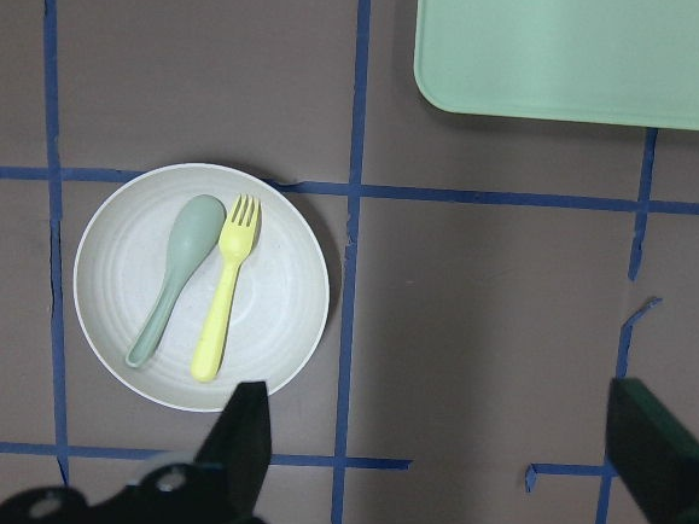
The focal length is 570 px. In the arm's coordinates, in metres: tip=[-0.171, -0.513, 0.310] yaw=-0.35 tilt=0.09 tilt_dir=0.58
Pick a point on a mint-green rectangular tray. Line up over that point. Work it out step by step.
Mint-green rectangular tray: pixel (623, 47)
Spot straight below the gripper: (397, 255)
Gap right in the picture ≈ 0.180 m
Gap up in the picture ≈ 0.163 m
Picture right, in the arm's axes = (cos(yaw), sin(yaw)) = (cos(-0.35), sin(-0.35)) = (0.939, -0.343)
Picture up, in the arm's axes = (-sin(yaw), cos(yaw)) = (0.343, 0.939)
Move = gap right * picture right + gap up * picture up = 0.180 * (0.939, -0.343) + 0.163 * (0.343, 0.939) = (0.225, 0.091) m
Target = tip + move = (-0.171, -0.513) + (0.225, 0.091) = (0.054, -0.422) m
Length of the move = sqrt(0.225^2 + 0.091^2) = 0.243 m
Already lined up (within 0.02 m)? 0.243 >= 0.02, so no
